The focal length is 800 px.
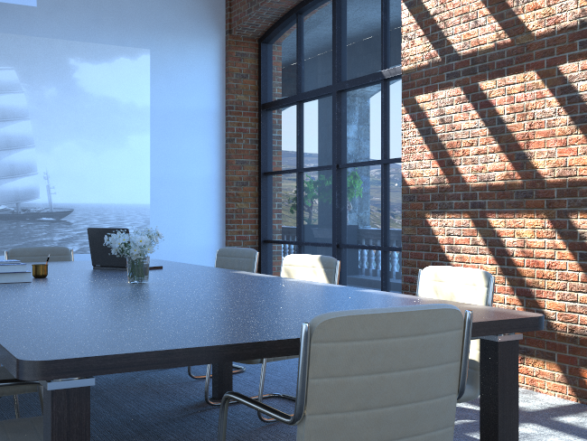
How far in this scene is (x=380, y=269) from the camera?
7.73 metres

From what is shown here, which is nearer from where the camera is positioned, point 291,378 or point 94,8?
point 291,378

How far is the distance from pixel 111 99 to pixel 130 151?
2.02 feet

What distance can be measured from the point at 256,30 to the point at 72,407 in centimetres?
806

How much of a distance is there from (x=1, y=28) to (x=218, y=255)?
406 centimetres

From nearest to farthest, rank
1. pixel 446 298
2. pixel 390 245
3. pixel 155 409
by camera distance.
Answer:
pixel 446 298 → pixel 155 409 → pixel 390 245

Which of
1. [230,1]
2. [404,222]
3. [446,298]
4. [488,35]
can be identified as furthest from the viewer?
[230,1]

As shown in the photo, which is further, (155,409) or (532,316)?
(155,409)

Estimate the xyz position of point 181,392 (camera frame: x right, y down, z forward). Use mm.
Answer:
(-735, 1140, 5362)

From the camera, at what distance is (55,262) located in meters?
6.32

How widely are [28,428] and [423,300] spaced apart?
5.31 ft

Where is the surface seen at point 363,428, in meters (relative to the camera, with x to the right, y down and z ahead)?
(0.19, 0.55, 2.13)

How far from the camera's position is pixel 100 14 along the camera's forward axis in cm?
915

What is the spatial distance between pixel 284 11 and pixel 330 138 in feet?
5.72

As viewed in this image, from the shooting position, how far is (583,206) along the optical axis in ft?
16.0

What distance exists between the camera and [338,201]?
8360 mm

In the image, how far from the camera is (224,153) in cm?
986

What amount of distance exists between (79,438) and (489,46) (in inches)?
173

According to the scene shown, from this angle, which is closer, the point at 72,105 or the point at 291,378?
the point at 291,378

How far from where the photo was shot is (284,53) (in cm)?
951

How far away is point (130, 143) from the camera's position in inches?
367

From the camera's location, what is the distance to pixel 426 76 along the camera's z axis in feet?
20.6

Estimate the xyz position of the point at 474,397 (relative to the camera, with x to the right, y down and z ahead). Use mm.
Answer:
(808, 788, 3531)
